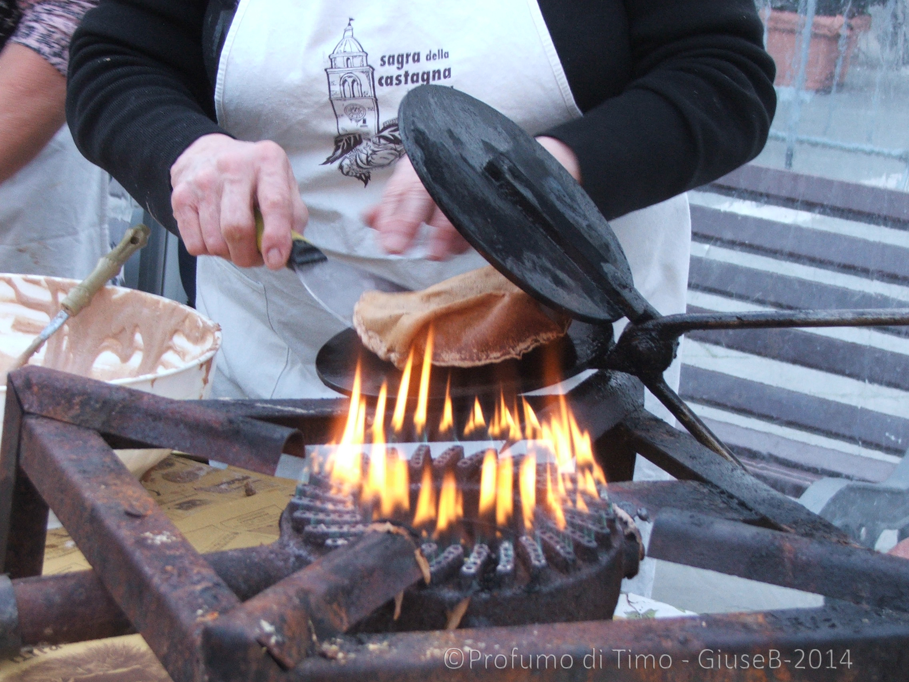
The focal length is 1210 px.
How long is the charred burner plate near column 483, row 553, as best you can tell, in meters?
0.212 meters.

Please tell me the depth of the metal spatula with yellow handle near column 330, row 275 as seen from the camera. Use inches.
37.0 inches.

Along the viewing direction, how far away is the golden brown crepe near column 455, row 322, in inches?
34.2 inches.

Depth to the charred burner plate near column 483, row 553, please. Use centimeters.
71.3 centimeters.

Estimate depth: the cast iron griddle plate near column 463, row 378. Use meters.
0.855 meters.

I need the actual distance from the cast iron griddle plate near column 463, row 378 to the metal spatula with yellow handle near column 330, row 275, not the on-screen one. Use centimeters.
15.4 centimeters.

